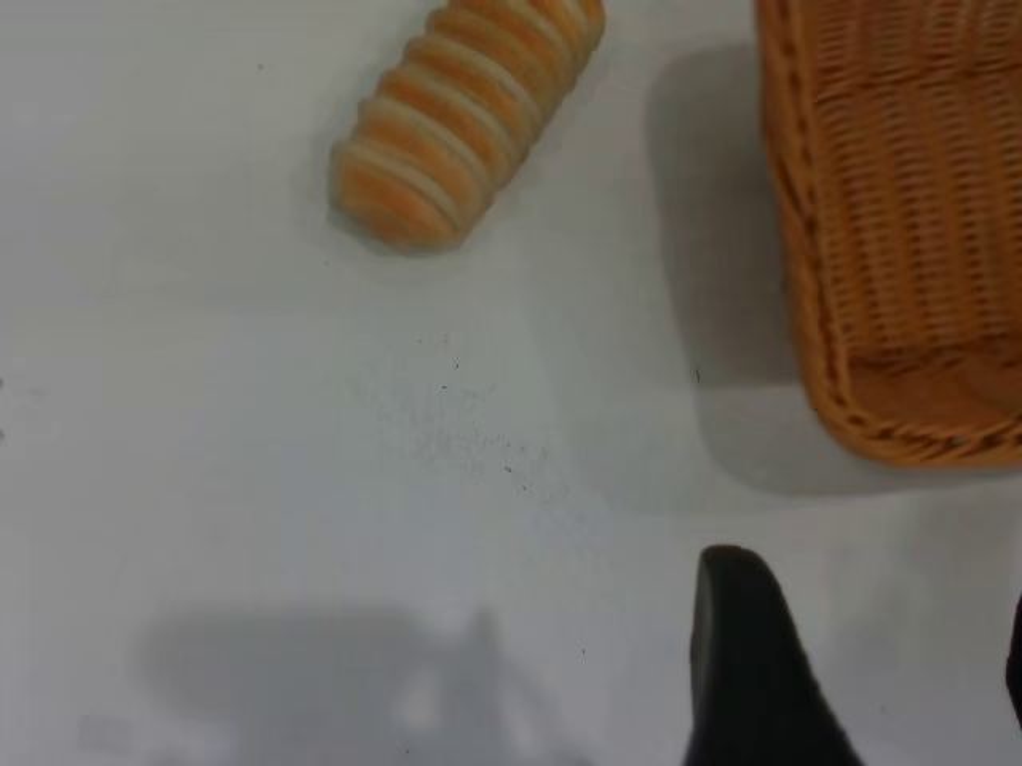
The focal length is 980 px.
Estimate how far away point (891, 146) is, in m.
0.438
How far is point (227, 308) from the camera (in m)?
0.383
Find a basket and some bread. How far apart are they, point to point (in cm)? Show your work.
Basket: pixel (891, 96), depth: about 44.0 cm
Bread: pixel (452, 120), depth: about 37.7 cm
Difference across the image: about 19.3 cm
Depth difference = 44.0 - 37.7 = 6.3 cm
Distance = sqrt(difference across the image^2 + depth difference^2) = sqrt(19.3^2 + 6.3^2) = 20.3 cm
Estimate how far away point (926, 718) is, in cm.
39.6
